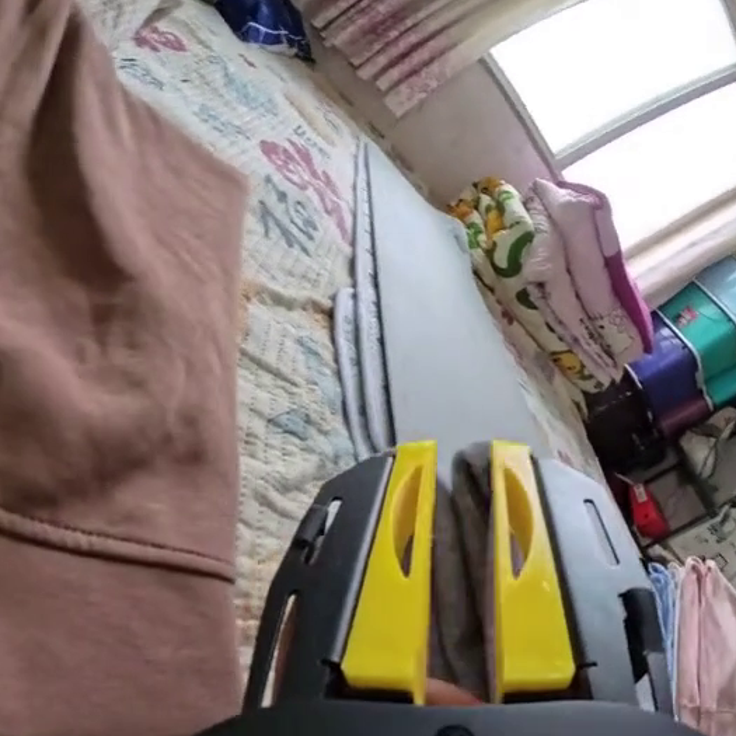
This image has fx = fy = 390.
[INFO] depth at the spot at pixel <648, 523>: 192.9 cm
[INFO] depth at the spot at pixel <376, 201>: 88.7 cm
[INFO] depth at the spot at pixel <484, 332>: 98.6 cm
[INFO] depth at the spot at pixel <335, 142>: 101.0 cm
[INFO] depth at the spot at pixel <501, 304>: 158.7 cm
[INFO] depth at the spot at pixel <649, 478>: 248.3 cm
